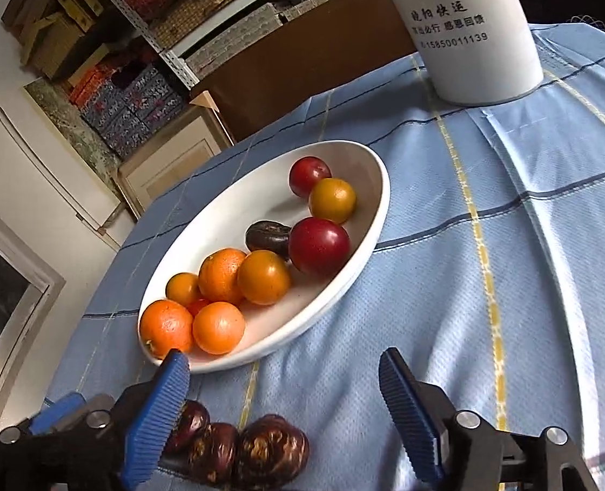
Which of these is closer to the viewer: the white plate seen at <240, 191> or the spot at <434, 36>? The spot at <434, 36>
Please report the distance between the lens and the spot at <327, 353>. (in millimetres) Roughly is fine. Roughly 195 mm
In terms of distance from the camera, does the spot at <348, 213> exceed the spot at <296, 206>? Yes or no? No
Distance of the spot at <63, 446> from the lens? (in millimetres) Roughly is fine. Roughly 57 mm
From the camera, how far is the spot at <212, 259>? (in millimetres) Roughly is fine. Roughly 250 mm
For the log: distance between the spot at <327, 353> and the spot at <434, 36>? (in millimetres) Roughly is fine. Roughly 308 mm
